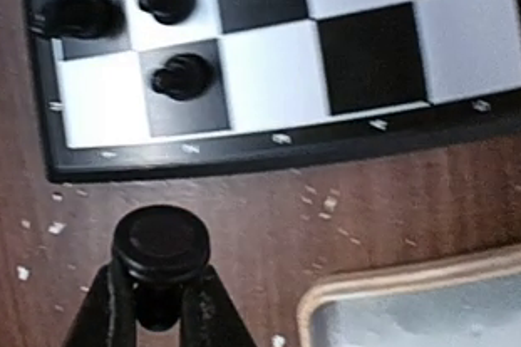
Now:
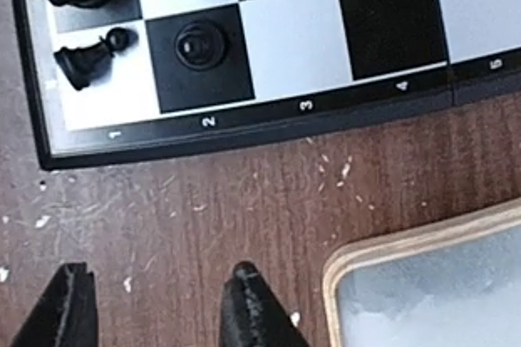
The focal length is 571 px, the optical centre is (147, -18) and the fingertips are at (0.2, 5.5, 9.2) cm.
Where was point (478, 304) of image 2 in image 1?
out of view
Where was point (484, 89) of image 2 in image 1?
[470, 131]
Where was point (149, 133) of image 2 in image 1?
[138, 156]
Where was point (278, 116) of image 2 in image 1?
[257, 147]
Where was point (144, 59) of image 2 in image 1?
[137, 87]
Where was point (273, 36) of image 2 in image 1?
[253, 69]
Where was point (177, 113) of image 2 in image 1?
[162, 139]
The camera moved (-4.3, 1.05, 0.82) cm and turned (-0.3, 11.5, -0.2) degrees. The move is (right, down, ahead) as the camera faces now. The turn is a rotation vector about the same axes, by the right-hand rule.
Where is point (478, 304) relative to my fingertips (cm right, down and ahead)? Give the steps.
Same point in image 1: out of view, so can't triangulate
Estimated depth ~ 16.4 cm
Right of the camera ~ 12.3 cm
Down from the camera ~ 12.0 cm
From the fingertips = (right, down, depth) - fingertips = (12.3, 12.0, 16.4) - (0.2, 5.5, 9.2) = (12.1, 6.5, 7.2) cm
Would the fingertips close on that exact spot? no
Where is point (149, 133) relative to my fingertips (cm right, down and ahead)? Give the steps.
Same point in image 1: (138, 156)
Lens distortion: small
Corrected for the turn = (138, 156) rotated by (0.3, -11.5, 0.2) degrees = (21, 157)
Parallax in x = 21 - 149 = -128 px
Pixels from centre = 21 - 147 = -126 px
Depth = (focal length * move right - pixels from centre * move ahead) / parallax = (571 * (-4.3) - (-126) * 0.82) / (-128) = (-2455.3 - (-103.32)) / (-128) = -2351.98 / (-128) = 18.4 cm
Right of the camera = (x - centre x) * depth / focal length = (149 - 147) * 18.4 / 571 = 0.1 cm
Down from the camera = (y - centre y) * depth / focal length = (133 - (-18)) * 18.4 / 571 = 4.9 cm
From the fingertips = (right, down, depth) - fingertips = (0.1, 4.9, 18.4) - (0.2, 5.5, 9.2) = (-0.1, -0.6, 9.2) cm
Would the fingertips close on that exact spot? no
